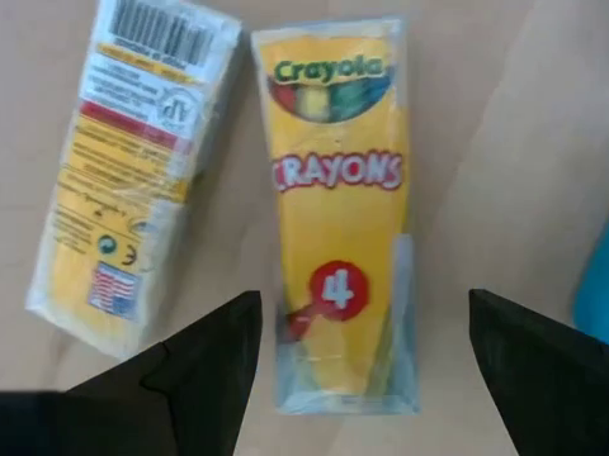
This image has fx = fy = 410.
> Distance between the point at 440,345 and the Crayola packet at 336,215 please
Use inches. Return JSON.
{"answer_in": 1.9}
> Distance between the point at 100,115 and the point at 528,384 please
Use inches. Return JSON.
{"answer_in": 4.5}
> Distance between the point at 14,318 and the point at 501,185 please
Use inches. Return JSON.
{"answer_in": 5.7}
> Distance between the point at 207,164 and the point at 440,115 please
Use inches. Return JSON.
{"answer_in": 2.4}
